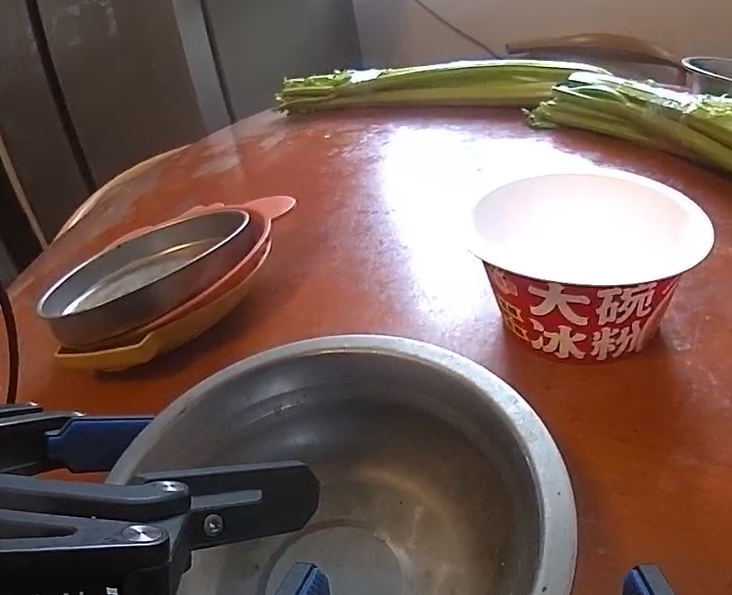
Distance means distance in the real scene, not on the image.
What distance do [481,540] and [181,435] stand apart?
0.351 ft

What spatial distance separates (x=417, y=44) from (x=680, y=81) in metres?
0.693

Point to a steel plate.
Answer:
(150, 272)

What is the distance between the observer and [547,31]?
122.3 centimetres

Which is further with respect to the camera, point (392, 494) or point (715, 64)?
point (715, 64)

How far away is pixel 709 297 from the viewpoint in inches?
9.10

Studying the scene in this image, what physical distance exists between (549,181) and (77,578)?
0.248 meters

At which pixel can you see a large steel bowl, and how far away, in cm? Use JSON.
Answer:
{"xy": [402, 498], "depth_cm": 16.9}

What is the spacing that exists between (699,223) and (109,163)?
4.299ft

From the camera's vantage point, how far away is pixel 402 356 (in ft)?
0.571

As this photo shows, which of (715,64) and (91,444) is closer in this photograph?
(91,444)

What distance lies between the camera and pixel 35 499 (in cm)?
8.7

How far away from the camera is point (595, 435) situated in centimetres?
18.0

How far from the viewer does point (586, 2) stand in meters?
1.133

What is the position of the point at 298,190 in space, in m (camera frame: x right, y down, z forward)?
(-0.058, -0.090, 0.442)

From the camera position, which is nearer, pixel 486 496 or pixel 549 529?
pixel 549 529

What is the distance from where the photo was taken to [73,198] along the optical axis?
1.361 meters

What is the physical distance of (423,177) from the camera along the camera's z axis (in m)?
0.411

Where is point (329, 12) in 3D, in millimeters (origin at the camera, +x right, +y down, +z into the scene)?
(-132, -765, 1290)
